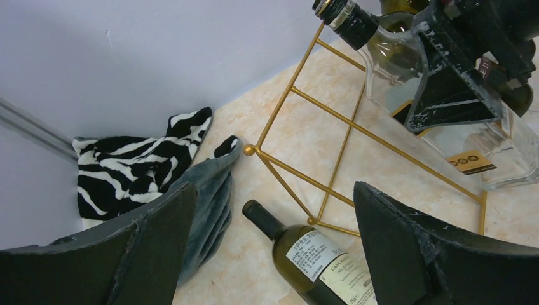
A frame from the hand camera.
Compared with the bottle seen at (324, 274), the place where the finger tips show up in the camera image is higher.
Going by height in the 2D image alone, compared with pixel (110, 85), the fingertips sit lower.
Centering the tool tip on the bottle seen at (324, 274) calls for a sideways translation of 2.1 in right.
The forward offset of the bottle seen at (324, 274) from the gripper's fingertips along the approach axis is 0.3 in.
